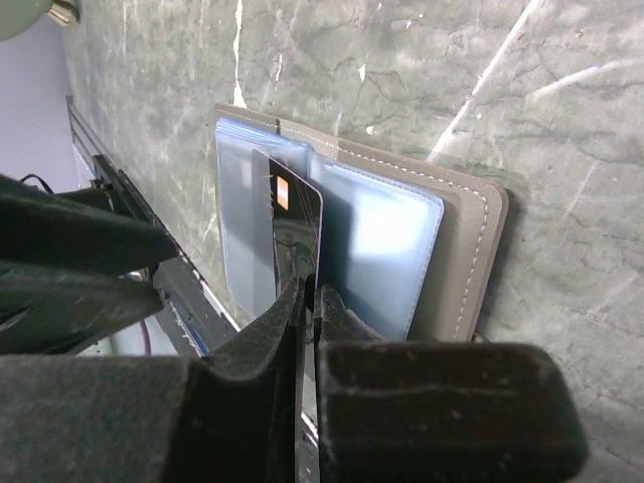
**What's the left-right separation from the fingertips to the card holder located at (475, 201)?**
Right 4.0 centimetres

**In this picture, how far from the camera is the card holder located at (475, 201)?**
9.9 centimetres

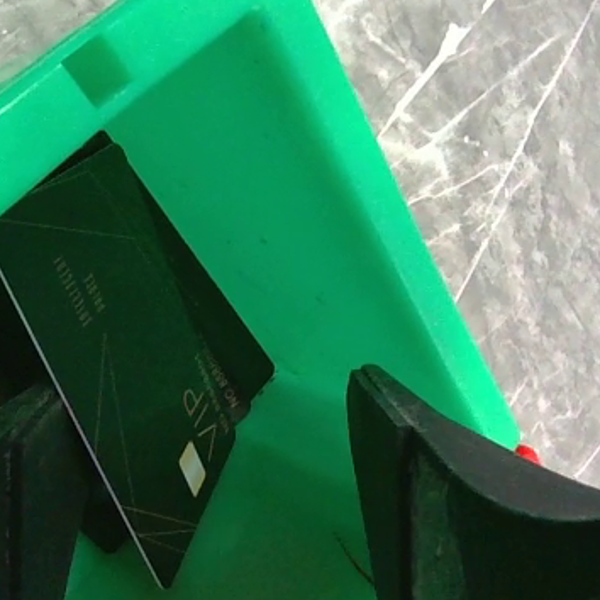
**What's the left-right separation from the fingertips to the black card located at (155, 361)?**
Left 1.8 centimetres

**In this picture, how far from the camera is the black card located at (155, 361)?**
15.1 centimetres

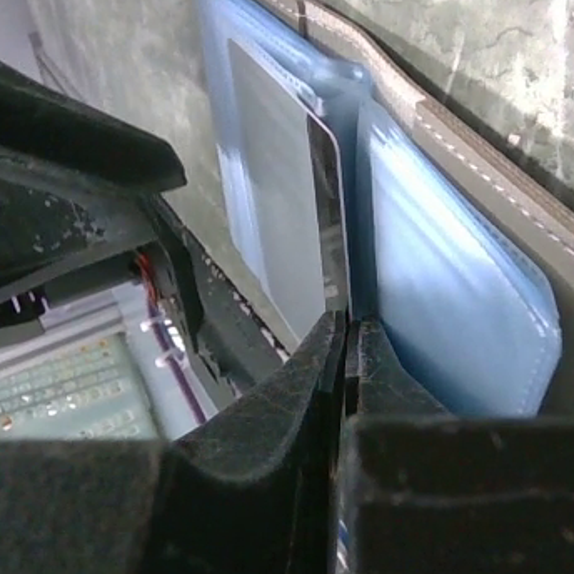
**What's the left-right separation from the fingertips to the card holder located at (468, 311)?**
Right 1.8 centimetres

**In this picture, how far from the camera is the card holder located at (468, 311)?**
10.8 centimetres

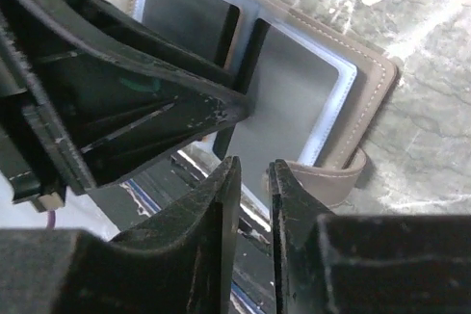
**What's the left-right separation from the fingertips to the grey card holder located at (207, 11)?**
Left 2.9 centimetres

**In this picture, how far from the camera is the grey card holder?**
19.4 centimetres

